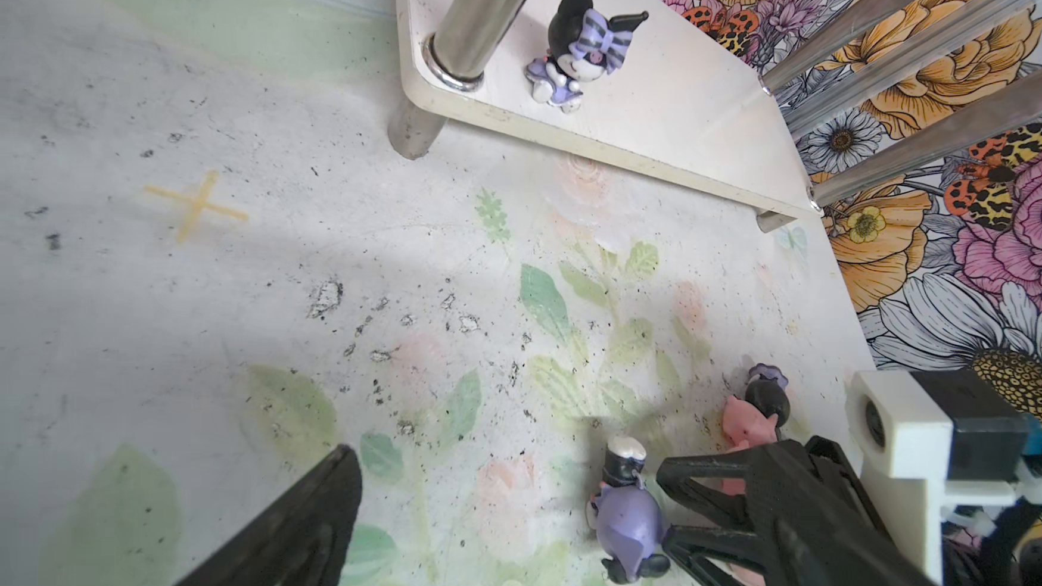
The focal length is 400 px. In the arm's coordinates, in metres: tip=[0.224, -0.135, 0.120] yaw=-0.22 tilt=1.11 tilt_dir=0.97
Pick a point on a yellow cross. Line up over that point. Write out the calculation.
Yellow cross: pixel (196, 202)
Spot straight below the gripper: (396, 483)
Gap right in the image ≈ -0.099 m
Gap up in the image ≈ 0.094 m
Image right, in the arm's axes = (cos(yaw), sin(yaw)) = (cos(-0.22), sin(-0.22)) = (0.976, -0.218)
Image up, in the arm's axes = (-sin(yaw), cos(yaw)) = (0.218, 0.976)
Move = gap right × image right + gap up × image up = -0.099 × (0.976, -0.218) + 0.094 × (0.218, 0.976) = (-0.076, 0.113) m
Goal = tip + move = (0.224, -0.135) + (-0.076, 0.113) = (0.148, -0.022) m
Distance to move = √((-0.076)² + 0.113²) = 0.136 m
Lined up before moving (within 0.02 m)? 0.136 ≥ 0.02, so no
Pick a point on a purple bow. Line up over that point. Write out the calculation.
Purple bow: pixel (597, 39)
Spot straight below the gripper: (396, 483)
Gap right in the image ≈ 0.024 m
Gap up in the image ≈ 0.167 m
Image right, in the arm's axes = (cos(yaw), sin(yaw)) = (cos(-0.22), sin(-0.22)) = (0.976, -0.218)
Image up, in the arm's axes = (-sin(yaw), cos(yaw)) = (0.218, 0.976)
Move = gap right × image right + gap up × image up = 0.024 × (0.976, -0.218) + 0.167 × (0.218, 0.976) = (0.060, 0.158) m
Goal = tip + move = (0.224, -0.135) + (0.060, 0.158) = (0.284, 0.023) m
Distance to move = √(0.060² + 0.158²) = 0.169 m
Lined up before moving (within 0.02 m)? 0.169 ≥ 0.02, so no
